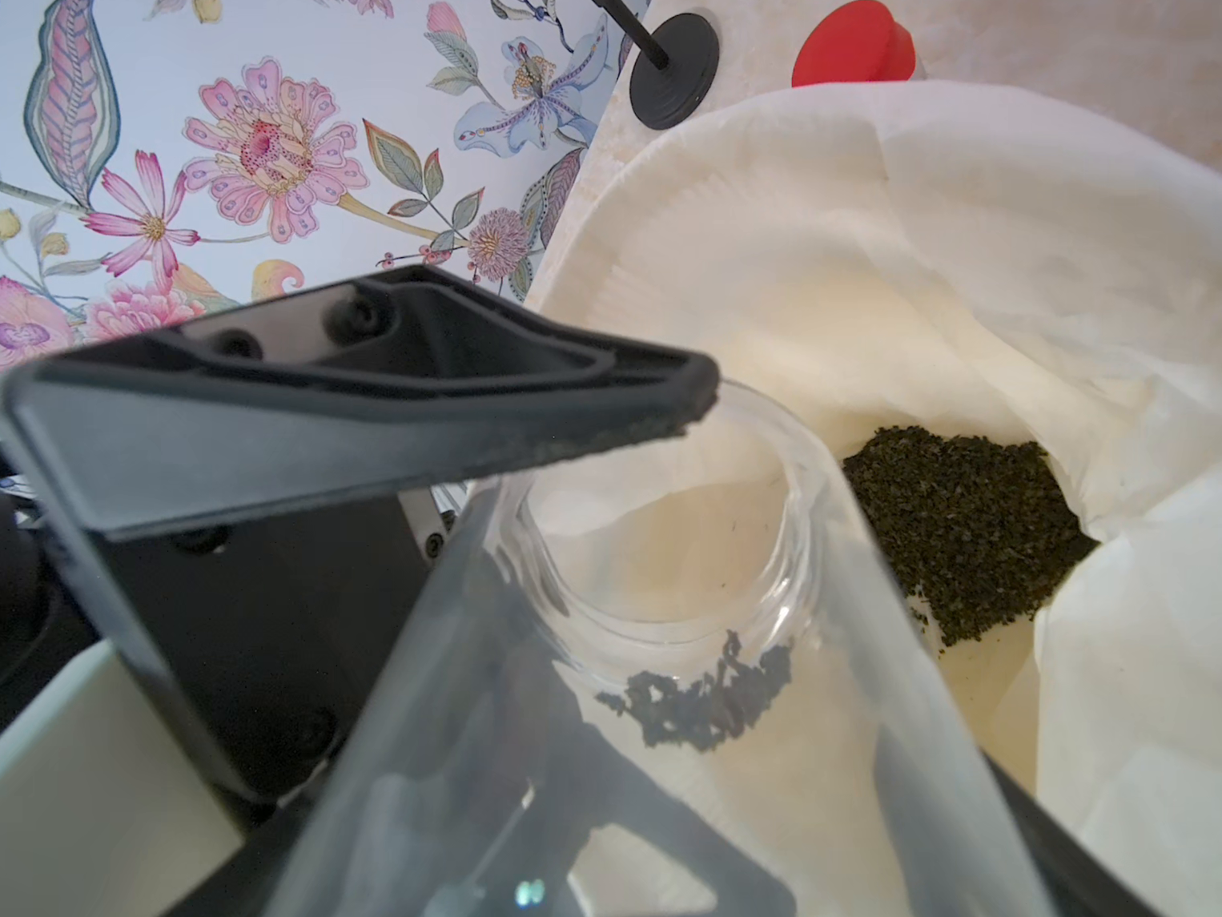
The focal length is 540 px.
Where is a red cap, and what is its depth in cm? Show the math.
Position in the image: (858, 48)
Endpoints: (804, 44), (910, 38)
Span in the image = √((910 − 804)² + (44 − 38)²) = 106 px
Physical span ≈ 6.4 cm
Depth = focal length × physical span / span in the image = 540 × 6.4 / 106 = 32.6 cm
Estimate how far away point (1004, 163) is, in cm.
12.7
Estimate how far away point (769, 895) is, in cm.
7.8
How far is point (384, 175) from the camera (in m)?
0.61
